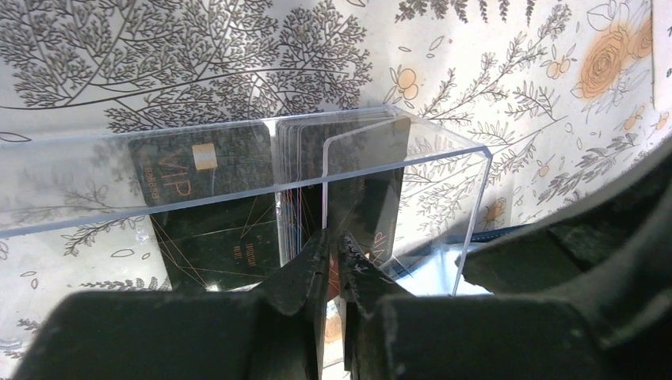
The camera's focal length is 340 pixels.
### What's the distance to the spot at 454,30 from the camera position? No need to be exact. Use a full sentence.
The z-distance from the camera to the spot at 454,30 is 17 centimetres.

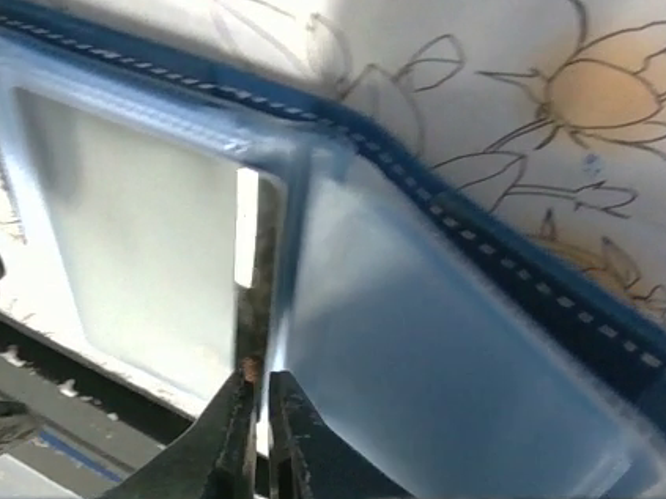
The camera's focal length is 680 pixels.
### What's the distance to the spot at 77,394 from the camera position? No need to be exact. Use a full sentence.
The z-distance from the camera to the spot at 77,394 is 25 centimetres.

